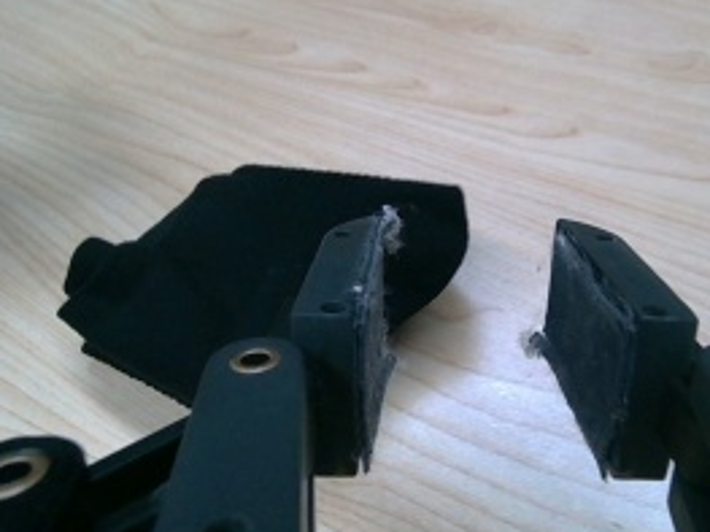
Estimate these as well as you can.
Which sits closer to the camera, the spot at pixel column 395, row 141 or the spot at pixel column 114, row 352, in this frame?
The spot at pixel column 114, row 352.
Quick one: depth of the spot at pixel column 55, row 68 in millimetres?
368 millimeters.
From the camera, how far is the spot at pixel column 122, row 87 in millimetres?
338 millimeters.
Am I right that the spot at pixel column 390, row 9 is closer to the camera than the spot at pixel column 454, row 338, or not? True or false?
False.
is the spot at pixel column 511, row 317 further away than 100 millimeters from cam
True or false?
True.
